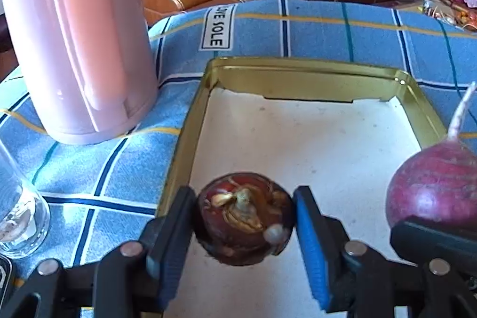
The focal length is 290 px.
Width across the small dark fruit @ (242, 223), please. -> approx. 37 millimetres
Where along the depth axis is the small dark fruit @ (242, 223), counting from the camera? -> approx. 99 millimetres
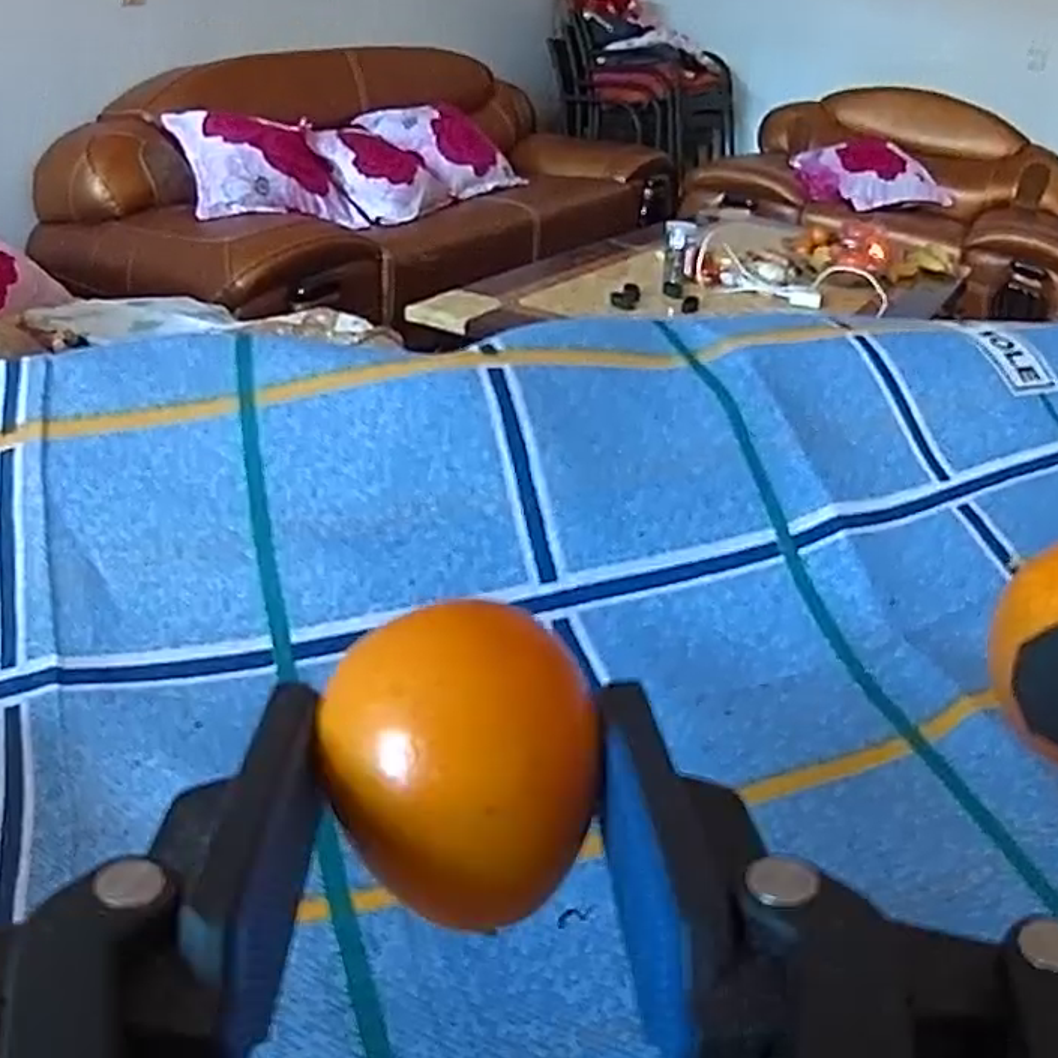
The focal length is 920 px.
Width across the orange @ (453, 722), please. -> approx. 33 millimetres
Where along the depth axis is the orange @ (453, 722), counting from the camera? -> approx. 101 millimetres
